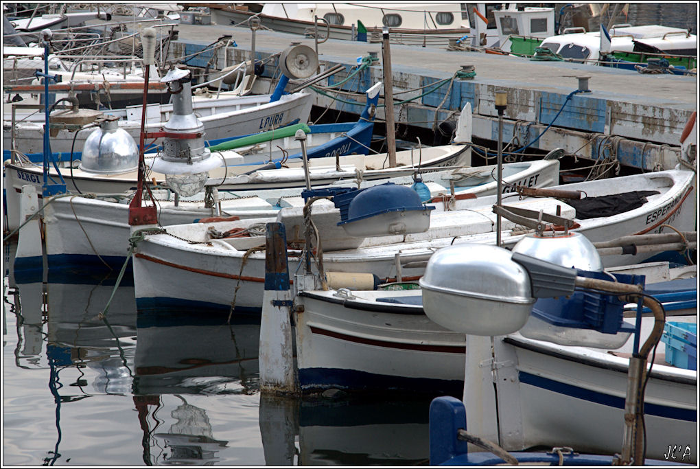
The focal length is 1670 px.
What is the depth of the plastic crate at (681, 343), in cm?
1007.0
